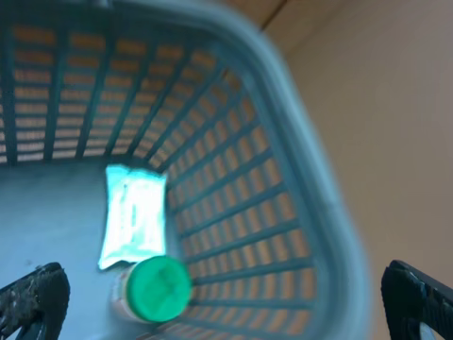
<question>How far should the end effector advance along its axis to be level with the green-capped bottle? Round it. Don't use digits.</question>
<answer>Sixteen centimetres</answer>
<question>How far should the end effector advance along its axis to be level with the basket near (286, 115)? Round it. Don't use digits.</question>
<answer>Twenty centimetres</answer>
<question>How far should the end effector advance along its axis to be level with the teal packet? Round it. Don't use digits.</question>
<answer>Twenty-six centimetres</answer>
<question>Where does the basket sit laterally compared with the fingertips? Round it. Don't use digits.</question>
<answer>Five centimetres right</answer>
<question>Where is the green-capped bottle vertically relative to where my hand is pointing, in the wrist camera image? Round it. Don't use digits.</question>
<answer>Eighteen centimetres down</answer>
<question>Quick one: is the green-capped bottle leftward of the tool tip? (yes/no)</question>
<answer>Yes</answer>
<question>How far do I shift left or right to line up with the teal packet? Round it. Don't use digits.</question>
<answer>Twelve centimetres left</answer>
